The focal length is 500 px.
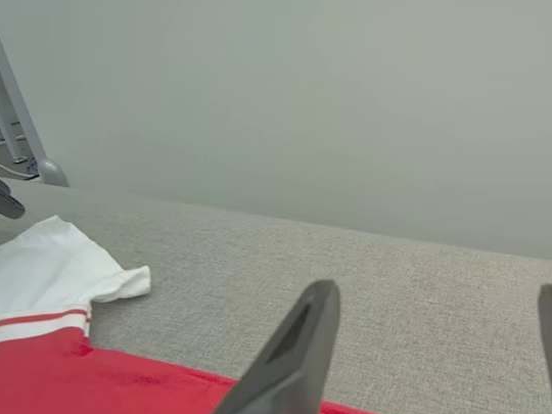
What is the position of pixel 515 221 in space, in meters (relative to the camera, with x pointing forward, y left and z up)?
(0.538, -0.273, -0.014)

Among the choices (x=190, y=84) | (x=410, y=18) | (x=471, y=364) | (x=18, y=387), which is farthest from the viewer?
(x=190, y=84)

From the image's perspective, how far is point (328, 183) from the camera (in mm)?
652

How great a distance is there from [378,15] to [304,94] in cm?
13.2

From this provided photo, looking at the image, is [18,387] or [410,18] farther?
[410,18]

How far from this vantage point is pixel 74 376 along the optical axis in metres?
0.286

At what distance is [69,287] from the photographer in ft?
1.168

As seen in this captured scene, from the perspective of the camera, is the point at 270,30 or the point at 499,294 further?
the point at 270,30

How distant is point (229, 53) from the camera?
2.077ft

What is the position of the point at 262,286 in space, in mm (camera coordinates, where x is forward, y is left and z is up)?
(340, 8, -52)

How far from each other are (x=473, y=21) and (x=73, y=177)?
67.5 cm

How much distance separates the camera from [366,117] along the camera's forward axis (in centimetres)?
57.9

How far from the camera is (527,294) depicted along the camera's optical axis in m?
0.302

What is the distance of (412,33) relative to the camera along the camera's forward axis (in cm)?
50.5

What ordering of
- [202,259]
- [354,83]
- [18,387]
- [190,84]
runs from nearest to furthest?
[18,387], [202,259], [354,83], [190,84]

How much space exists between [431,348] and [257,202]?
486 millimetres

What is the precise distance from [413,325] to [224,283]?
0.129 metres

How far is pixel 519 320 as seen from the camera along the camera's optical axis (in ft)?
0.911

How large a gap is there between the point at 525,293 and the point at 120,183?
0.680 meters

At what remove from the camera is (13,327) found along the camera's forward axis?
328 millimetres

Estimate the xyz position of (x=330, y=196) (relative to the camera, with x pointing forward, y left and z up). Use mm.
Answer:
(660, -70, 13)

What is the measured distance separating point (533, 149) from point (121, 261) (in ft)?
1.306

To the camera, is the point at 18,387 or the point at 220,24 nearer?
the point at 18,387
